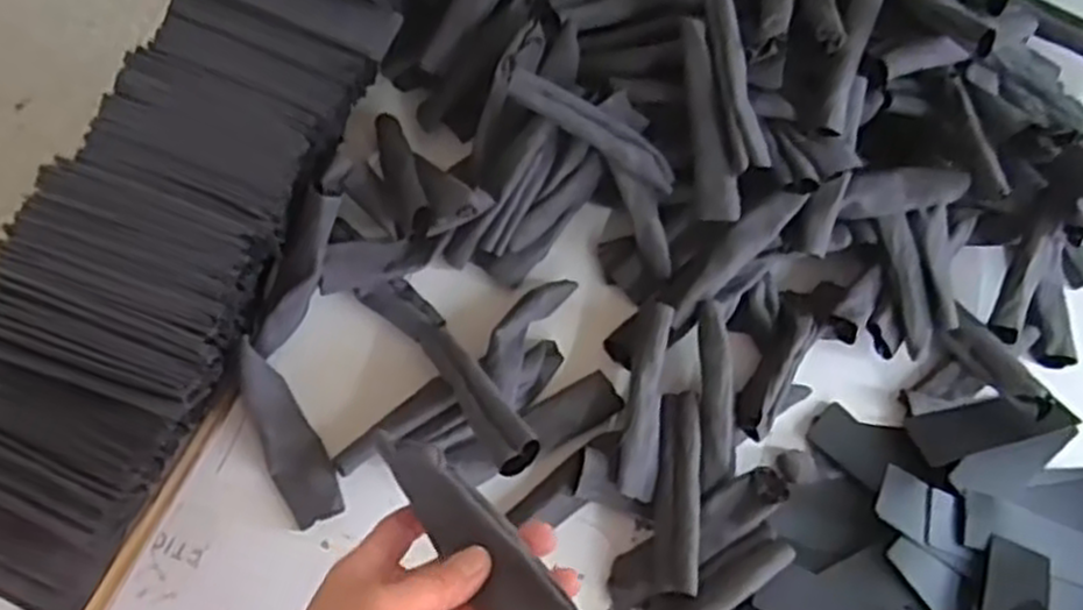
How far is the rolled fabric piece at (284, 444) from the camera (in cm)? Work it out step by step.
Edge pixels: (243, 336), (326, 519)
Actual size ≈ 14.6 cm
Apparent size = √((326 − 243)² + (519 − 336)²) = 201 px
Focal length ≈ 880 px
Distance = focal length × actual size ÷ apparent size = 880 × 14.6 ÷ 201 = 63.9 cm
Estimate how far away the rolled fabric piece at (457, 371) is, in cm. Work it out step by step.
Edge pixels: (379, 284), (528, 465)
Actual size ≈ 17.2 cm
Apparent size = √((528 − 379)² + (465 − 284)²) = 234 px
Distance = focal length × actual size ÷ apparent size = 880 × 17.2 ÷ 234 = 64.7 cm
